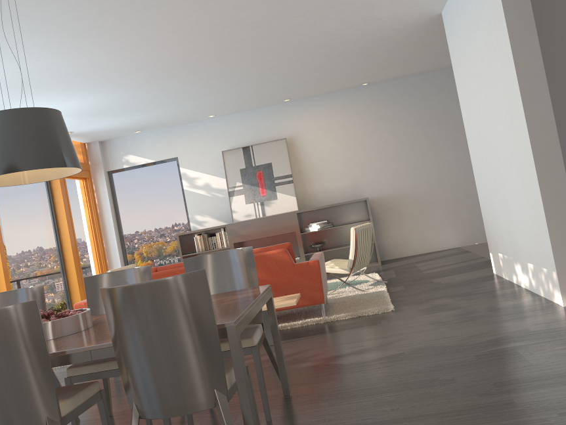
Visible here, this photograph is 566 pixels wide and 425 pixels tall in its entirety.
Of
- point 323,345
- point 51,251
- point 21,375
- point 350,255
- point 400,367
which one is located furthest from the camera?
point 51,251

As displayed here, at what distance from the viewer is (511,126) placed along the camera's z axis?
16.5ft

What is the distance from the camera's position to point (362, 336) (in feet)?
16.2

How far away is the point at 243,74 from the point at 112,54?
89.4 inches

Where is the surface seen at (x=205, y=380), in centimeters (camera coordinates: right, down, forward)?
(-33, 70, 245)

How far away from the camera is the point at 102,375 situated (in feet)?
11.3

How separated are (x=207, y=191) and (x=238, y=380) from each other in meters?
8.41

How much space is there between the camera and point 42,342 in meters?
2.55

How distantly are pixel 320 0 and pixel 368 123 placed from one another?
489 centimetres

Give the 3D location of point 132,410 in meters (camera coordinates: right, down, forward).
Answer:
(-0.64, 0.85, 2.51)

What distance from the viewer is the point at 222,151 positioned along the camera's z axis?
10.6 m

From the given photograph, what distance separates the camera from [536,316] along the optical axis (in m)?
4.51

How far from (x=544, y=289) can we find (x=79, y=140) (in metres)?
8.31

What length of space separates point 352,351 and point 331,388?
0.84 m

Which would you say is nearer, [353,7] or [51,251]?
[353,7]

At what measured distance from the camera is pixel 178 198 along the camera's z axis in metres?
10.9

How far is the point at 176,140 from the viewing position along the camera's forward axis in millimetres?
10853

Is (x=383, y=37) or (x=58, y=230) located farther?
(x=58, y=230)

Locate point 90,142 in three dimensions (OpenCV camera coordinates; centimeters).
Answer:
(-362, -131, 1090)

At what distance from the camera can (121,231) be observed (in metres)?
11.1

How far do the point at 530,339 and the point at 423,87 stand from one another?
7.17 metres

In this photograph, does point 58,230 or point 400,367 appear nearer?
point 400,367

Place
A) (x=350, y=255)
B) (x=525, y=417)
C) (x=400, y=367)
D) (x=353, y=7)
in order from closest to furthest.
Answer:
(x=525, y=417) < (x=400, y=367) < (x=353, y=7) < (x=350, y=255)
